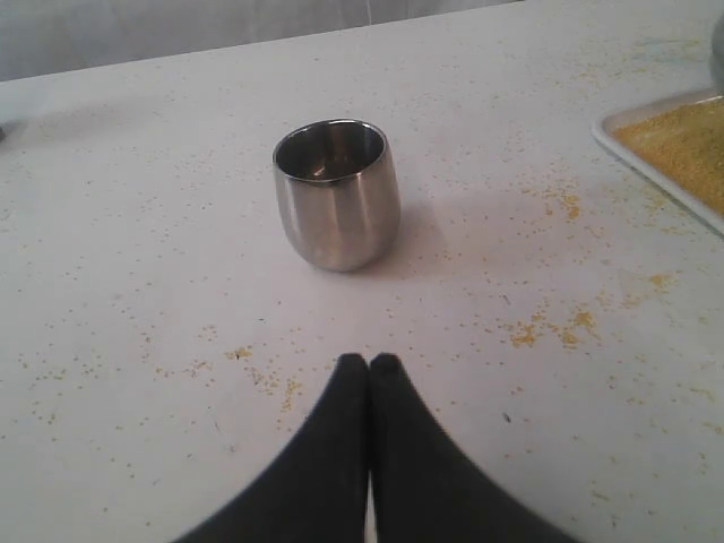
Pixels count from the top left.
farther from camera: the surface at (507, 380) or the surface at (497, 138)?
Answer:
the surface at (497, 138)
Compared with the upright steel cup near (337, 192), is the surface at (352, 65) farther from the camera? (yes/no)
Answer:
yes
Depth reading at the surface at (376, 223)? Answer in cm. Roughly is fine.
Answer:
about 33cm
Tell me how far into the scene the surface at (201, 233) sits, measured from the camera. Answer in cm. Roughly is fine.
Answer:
about 40cm
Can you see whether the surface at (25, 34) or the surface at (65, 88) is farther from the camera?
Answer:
the surface at (25, 34)
